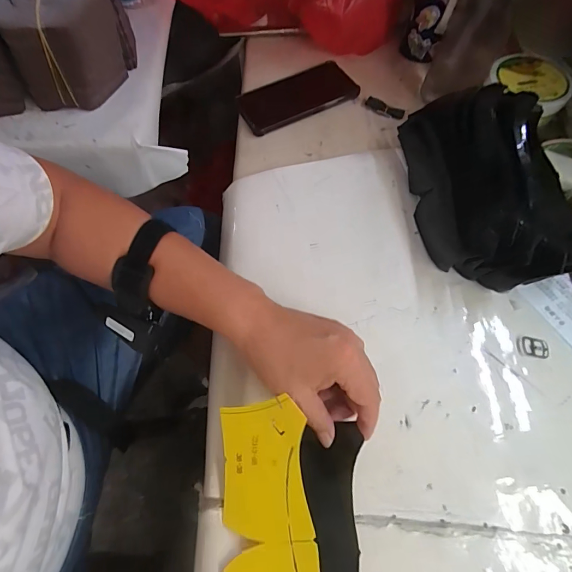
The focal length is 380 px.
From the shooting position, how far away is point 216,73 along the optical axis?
2.864 ft

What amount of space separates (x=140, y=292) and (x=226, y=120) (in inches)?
32.78

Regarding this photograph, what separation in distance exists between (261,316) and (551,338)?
0.997 feet

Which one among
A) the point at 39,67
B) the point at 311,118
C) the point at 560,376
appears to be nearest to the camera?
the point at 560,376

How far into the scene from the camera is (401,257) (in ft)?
1.482

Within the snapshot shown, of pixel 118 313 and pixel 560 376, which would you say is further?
pixel 560 376

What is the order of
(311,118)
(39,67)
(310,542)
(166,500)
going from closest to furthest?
(310,542) < (39,67) < (311,118) < (166,500)

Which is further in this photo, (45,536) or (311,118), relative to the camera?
(311,118)

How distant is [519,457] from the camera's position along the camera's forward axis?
0.363m

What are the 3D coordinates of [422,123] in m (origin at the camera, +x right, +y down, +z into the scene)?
(0.161, -0.199, 0.480)

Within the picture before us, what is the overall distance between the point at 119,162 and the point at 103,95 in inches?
6.57

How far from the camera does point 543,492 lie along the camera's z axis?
1.151 feet

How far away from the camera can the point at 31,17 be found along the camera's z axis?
1.226ft

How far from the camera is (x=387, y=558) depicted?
0.316 metres

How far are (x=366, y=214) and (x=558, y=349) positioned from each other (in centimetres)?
23.7

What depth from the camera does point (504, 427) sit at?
0.374m

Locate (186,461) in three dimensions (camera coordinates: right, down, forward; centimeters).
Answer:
(-27.8, 47.8, 101.0)

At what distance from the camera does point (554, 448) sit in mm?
370

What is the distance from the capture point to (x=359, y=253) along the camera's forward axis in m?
0.450

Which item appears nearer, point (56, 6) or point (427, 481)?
point (427, 481)

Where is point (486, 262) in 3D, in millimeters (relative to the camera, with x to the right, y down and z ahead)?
(194, -24, 401)

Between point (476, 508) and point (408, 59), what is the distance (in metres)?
0.647

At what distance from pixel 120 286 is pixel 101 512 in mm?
841
